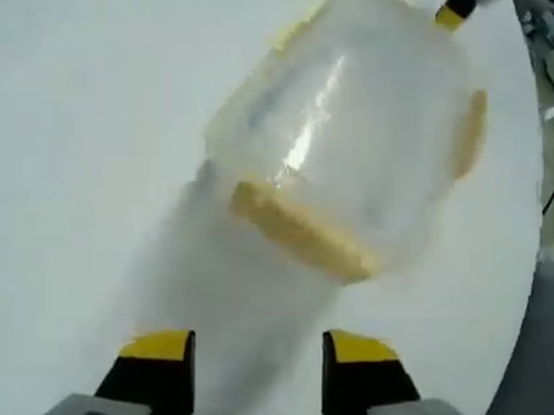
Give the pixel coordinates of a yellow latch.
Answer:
(300, 231)

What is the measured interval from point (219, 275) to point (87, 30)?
217mm

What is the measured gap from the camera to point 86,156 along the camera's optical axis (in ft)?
0.528

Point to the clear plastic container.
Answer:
(357, 124)

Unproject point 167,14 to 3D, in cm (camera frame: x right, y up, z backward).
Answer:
(-8.7, 15.5, -19.5)

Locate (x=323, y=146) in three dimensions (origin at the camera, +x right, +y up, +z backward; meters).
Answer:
(0.032, 0.042, -0.202)

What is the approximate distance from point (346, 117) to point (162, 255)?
158 mm

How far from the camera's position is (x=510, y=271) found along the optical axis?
0.229 meters

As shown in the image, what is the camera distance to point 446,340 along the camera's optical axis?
19.6 centimetres

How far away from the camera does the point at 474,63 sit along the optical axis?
28.5 centimetres

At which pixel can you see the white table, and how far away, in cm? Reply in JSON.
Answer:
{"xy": [7, 124], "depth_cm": 14.7}

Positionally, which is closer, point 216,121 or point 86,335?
point 86,335

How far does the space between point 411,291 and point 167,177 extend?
183mm

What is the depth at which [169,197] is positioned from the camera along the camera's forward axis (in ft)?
0.557

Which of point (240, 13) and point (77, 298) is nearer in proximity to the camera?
point (77, 298)

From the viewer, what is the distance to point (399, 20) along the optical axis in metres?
0.261

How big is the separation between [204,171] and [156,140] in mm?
38

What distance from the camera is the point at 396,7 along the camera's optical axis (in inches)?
10.51

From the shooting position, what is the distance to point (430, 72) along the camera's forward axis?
253mm
